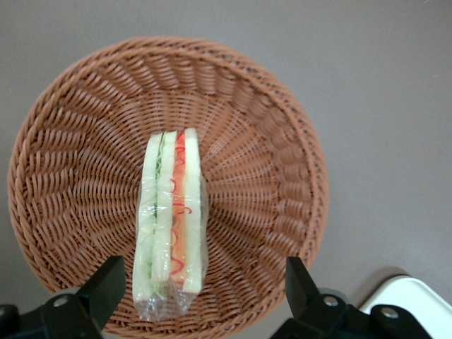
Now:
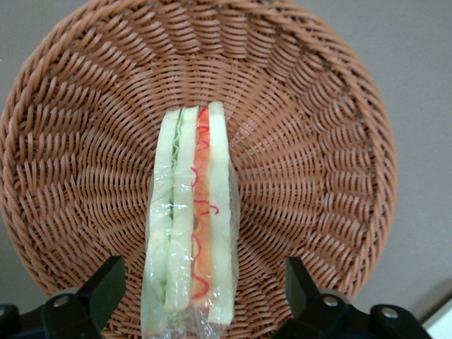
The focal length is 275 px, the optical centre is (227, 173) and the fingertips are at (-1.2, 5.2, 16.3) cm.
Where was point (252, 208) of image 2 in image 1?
[220, 212]
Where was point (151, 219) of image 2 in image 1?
[140, 217]
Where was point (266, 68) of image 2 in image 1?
[231, 101]
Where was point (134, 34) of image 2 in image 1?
[127, 75]
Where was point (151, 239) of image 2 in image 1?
[140, 232]
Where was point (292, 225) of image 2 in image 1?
[253, 226]
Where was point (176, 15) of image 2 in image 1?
[160, 63]
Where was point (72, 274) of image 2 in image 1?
[68, 270]
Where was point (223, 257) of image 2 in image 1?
[194, 244]
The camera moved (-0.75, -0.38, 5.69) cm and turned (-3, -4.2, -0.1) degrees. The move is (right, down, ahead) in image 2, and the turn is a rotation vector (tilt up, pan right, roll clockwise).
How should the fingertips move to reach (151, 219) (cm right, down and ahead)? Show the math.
In image 1: (140, 217)
Lens distortion: small
Without the rotation = (140, 217) rotated by (3, 4.2, 0.1) degrees = (162, 201)
Shift in y = 201 − 219 = -18 px
Pixels from centre = 201 − 173 = 28 px
Depth = (focal length × move down − pixels from centre × move ahead) / shift = (275 × (-0.38) − 28 × 5.69) / (-18) = (-104.5 − 159.32) / (-18) = -263.82 / (-18) = 14.7 cm
Right of the camera = (x − centre x) × depth / focal length = (151 − 227) × 14.7 / 275 = -4.1 cm
Down from the camera = (y − centre y) × depth / focal length = (219 − 173) × 14.7 / 275 = 2.5 cm
Offset = (right, down, depth) − fingertips = (-4.1, 2.5, 14.7) − (-1.2, 5.2, 16.3) = (-2.9, -2.7, -1.6) cm
Between the fingers? no
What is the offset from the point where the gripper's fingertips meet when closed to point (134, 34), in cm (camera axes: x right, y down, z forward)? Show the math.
In image 1: (127, 75)
Lens distortion: small
Without the rotation = (127, 75) rotated by (3, 4.2, 0.1) degrees = (148, 61)
Shift in y = 61 − 34 = 27 px
Pixels from centre = 61 − 173 = -112 px
Depth = (focal length × move down − pixels from centre × move ahead) / shift = (275 × (-0.38) − (-112) × 5.69) / 27 = (-104.5 − (-637.28)) / 27 = 532.78 / 27 = 19.7 cm
Right of the camera ≈ -6.8 cm
Down from the camera ≈ -10.1 cm
Offset = (right, down, depth) − fingertips = (-6.8, -10.1, 19.7) − (-1.2, 5.2, 16.3) = (-5.6, -15.3, 3.4) cm
Between the fingers? no
